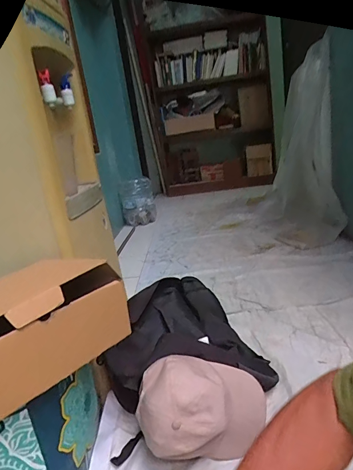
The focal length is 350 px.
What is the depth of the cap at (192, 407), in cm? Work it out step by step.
Edges: (135, 412), (266, 412)
Physical span ≈ 24.9 cm
Apparent span = 266 − 135 = 131 px
Distance = focal length × physical span / apparent span = 350 × 24.9 / 131 = 66.5 cm
